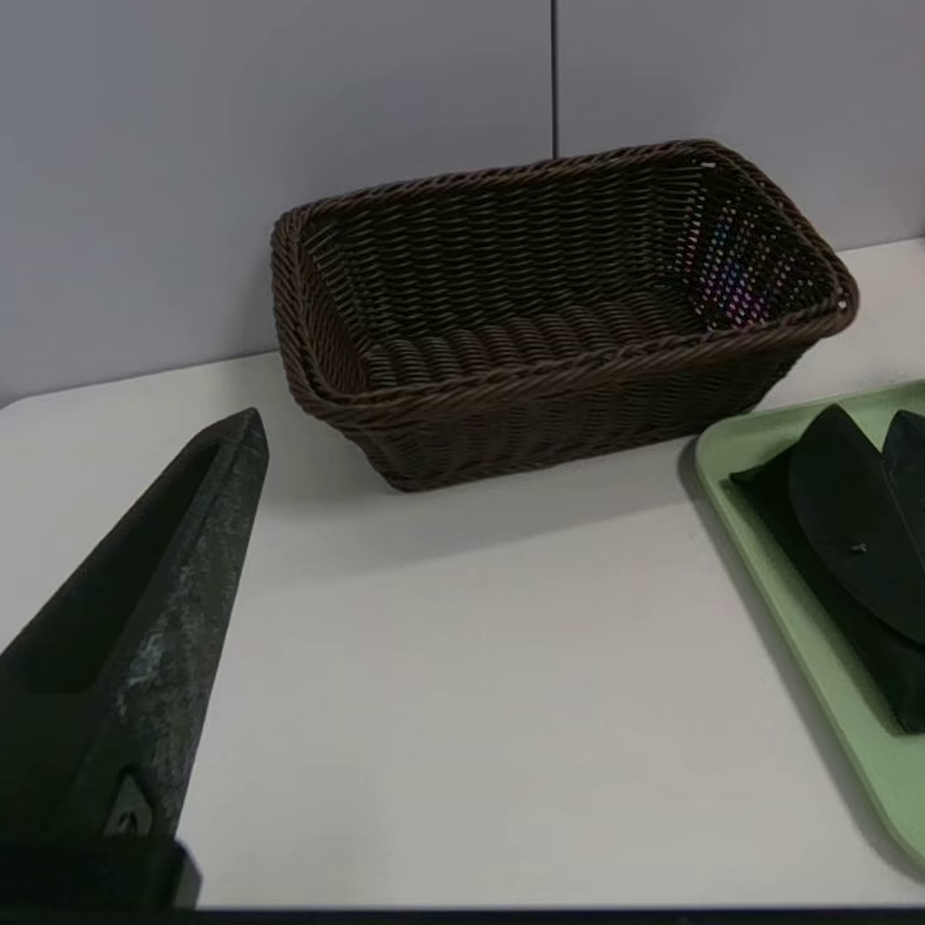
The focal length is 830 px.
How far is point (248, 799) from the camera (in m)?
0.359
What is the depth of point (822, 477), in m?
0.423
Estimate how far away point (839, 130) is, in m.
0.562
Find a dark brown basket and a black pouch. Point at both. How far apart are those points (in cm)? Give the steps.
Dark brown basket: at (540, 312), depth ≈ 57.6 cm
Black pouch: at (820, 499), depth ≈ 41.4 cm
Gap across the image ≈ 18.0 cm
Depth gap = 57.6 - 41.4 = 16.2 cm
Total distance = sqrt(gap across the image^2 + depth gap^2) = sqrt(18.0^2 + 16.2^2) = 24.2 cm
